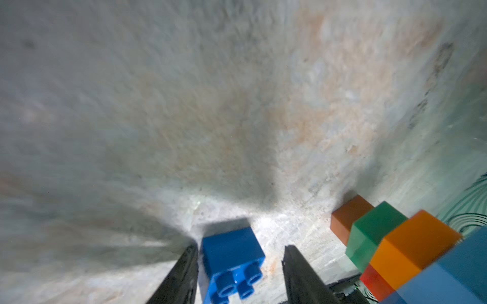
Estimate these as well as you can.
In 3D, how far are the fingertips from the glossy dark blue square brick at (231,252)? Around 0.3 inches
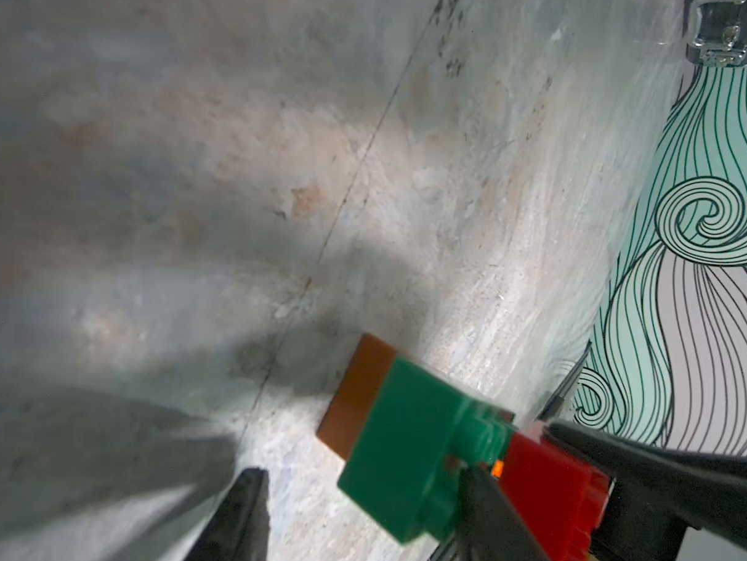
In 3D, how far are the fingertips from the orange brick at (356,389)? Around 1.0 inches
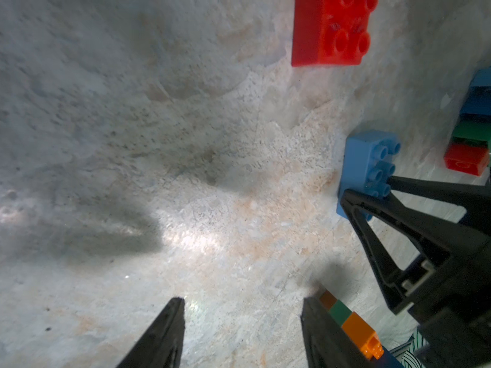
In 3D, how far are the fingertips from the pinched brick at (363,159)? Around 4.8 inches
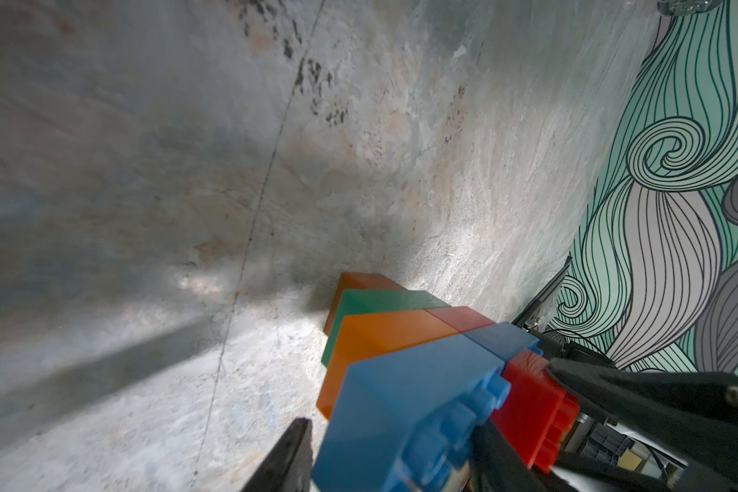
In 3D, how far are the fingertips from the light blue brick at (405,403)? Around 1.4 inches
